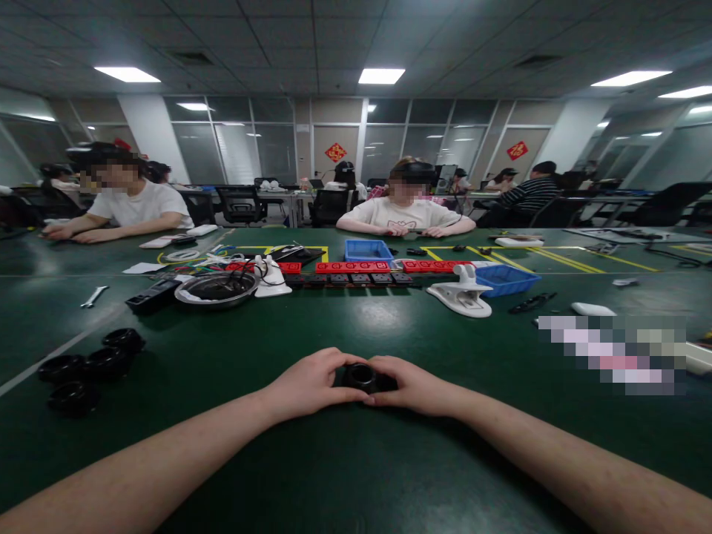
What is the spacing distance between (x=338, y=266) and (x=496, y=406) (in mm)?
446

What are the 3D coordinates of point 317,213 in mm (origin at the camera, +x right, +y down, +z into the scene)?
(-410, -736, 2392)

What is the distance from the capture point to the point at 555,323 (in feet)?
1.512

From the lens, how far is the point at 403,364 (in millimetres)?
301

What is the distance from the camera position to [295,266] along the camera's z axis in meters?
0.596

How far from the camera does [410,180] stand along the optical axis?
3.791 ft

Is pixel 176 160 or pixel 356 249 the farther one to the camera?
pixel 176 160

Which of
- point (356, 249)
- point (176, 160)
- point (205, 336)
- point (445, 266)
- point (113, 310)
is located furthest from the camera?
point (176, 160)

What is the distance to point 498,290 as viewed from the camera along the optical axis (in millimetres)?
577

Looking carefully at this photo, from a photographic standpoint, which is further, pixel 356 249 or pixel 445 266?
pixel 356 249

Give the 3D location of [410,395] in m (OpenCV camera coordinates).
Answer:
(0.060, 0.191, 0.266)

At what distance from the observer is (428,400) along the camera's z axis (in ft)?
0.846

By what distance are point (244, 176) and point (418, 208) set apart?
657.5 cm

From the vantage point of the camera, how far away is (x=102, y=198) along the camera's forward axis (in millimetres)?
1004

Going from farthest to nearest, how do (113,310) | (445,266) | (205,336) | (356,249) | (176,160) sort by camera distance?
(176,160) > (356,249) > (445,266) > (113,310) > (205,336)

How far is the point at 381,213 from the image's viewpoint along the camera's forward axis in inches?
49.64

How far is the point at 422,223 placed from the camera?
50.66 inches

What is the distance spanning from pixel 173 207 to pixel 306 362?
133.4 centimetres

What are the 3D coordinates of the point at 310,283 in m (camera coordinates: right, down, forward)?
(-0.111, 0.053, 0.549)

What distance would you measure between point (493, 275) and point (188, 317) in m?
0.752

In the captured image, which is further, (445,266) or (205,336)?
(445,266)

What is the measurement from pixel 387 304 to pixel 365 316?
73 millimetres

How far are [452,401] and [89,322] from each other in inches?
24.41
